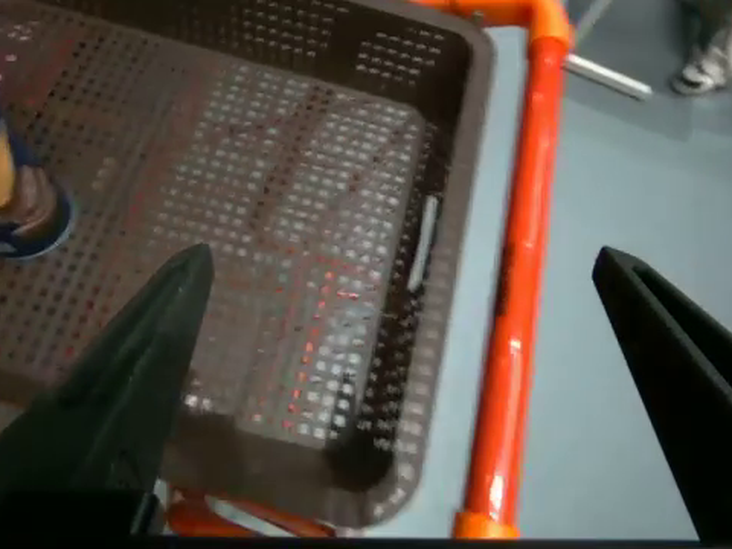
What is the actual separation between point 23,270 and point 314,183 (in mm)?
221

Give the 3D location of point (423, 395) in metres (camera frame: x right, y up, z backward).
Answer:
(0.033, -0.070, -0.288)

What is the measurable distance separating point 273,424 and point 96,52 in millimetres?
342

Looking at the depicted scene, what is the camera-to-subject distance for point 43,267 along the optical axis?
0.35 m

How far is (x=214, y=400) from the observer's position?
1.120 feet

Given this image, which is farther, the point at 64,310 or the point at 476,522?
the point at 64,310

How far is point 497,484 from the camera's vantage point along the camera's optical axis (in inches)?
9.50

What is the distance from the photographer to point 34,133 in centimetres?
38.6

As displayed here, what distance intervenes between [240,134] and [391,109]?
0.13 m

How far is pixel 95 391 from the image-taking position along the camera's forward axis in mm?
76

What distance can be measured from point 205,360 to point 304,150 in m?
0.19

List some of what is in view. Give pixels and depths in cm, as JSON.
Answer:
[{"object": "basket", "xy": [282, 229], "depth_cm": 39.8}]

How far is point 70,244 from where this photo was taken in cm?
36.2

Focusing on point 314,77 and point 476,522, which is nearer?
point 476,522

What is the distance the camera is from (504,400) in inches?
10.19

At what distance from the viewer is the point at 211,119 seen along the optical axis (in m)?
0.42

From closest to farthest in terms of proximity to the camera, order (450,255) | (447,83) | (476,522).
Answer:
1. (476,522)
2. (450,255)
3. (447,83)

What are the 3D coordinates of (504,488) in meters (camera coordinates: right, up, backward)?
(0.067, -0.104, -0.241)
